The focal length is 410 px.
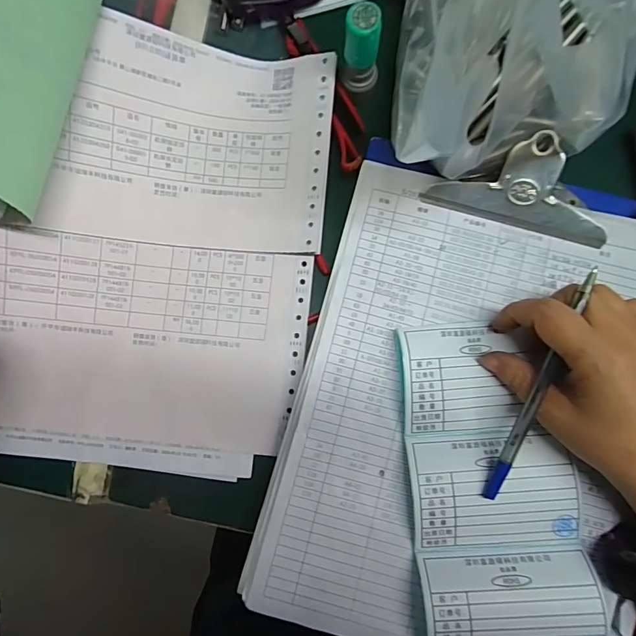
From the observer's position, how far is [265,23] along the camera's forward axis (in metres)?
0.324

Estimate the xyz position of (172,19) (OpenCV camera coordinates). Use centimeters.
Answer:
(-10.8, -22.0, 32.4)

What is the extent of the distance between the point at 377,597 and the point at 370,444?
0.091 metres

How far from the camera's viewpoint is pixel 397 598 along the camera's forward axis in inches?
9.36

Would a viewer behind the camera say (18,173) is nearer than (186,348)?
Yes

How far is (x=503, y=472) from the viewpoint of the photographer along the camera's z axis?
9.24 inches

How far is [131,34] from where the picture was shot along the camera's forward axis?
0.279 m

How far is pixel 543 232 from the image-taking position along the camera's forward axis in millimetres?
277

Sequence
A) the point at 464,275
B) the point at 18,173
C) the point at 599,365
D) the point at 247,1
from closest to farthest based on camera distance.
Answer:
the point at 599,365 → the point at 18,173 → the point at 464,275 → the point at 247,1

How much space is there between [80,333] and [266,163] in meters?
0.176

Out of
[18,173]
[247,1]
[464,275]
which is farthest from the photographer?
[247,1]

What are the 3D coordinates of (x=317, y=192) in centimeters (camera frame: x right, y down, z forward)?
(0.0, -8.3, 28.7)

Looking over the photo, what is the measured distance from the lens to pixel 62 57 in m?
0.237

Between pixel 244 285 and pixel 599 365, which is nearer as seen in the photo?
pixel 599 365

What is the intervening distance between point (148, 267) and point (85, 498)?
166 mm

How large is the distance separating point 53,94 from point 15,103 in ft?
0.087

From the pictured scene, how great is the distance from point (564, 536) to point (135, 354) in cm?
29.7

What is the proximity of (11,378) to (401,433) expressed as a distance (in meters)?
0.265

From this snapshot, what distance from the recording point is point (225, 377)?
0.279 metres

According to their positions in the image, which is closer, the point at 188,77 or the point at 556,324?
the point at 556,324

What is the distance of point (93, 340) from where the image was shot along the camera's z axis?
11.21 inches

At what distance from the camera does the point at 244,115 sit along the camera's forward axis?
0.307 m

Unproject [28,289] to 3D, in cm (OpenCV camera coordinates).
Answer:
(-19.7, -1.8, 28.1)
